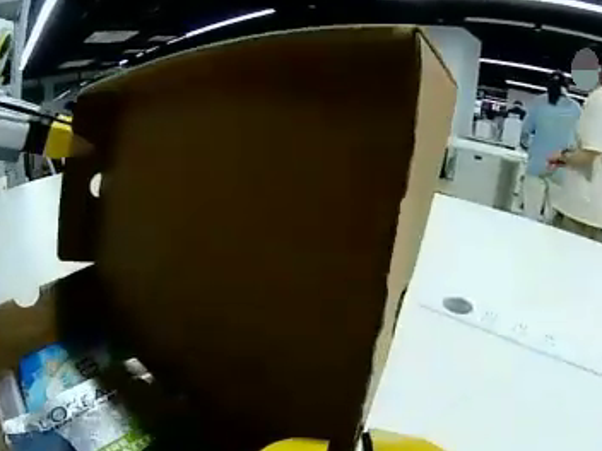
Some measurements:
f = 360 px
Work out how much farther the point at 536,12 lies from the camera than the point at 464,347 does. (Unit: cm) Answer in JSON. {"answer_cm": 297.6}
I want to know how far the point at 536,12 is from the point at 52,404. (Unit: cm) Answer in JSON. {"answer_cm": 527.1}
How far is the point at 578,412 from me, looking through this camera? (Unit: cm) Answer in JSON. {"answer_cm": 22.4}
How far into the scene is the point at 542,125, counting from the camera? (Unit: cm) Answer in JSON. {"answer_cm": 206.1}
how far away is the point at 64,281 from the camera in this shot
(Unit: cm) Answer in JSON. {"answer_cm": 27.7}
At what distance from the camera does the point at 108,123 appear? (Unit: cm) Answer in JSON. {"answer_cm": 25.6}
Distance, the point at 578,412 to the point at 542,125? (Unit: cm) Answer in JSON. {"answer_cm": 249.4}
